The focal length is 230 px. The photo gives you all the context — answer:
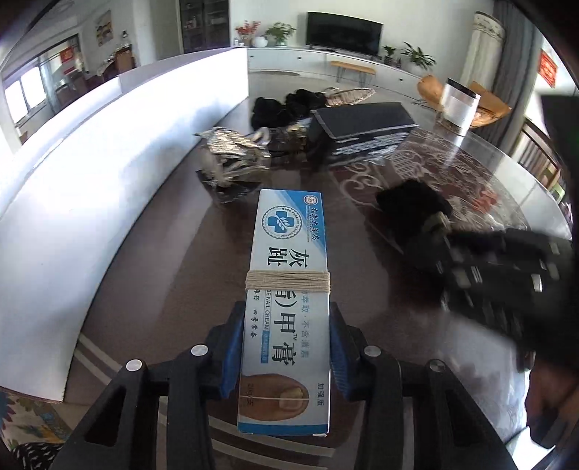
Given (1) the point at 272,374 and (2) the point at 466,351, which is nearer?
(1) the point at 272,374

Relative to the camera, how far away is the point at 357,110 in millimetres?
190

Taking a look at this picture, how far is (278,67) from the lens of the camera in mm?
2311

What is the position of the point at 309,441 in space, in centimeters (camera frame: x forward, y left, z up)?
(9.1, -1.3, -12.0)

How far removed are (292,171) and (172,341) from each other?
0.651ft

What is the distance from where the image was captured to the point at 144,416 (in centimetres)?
4.3

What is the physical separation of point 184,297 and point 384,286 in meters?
0.150

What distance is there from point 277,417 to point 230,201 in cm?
17.4

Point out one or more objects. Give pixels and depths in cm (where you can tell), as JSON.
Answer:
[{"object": "blue-and-white nail cream box", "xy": [285, 294], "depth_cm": 11.0}, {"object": "white partition wall", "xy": [105, 151]}, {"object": "black container box", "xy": [362, 131], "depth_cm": 18.9}]

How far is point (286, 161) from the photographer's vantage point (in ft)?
0.820

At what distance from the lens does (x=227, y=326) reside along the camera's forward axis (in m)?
0.091

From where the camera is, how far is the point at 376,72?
2.015 metres

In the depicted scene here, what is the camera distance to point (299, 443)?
0.090m

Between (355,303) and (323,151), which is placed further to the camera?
(323,151)

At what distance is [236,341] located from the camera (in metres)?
0.085

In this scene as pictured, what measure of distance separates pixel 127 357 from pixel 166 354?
0.035 meters

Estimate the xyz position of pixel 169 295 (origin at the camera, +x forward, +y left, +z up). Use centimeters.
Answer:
(14.6, 8.8, -4.3)

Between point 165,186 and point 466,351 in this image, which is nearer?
point 466,351
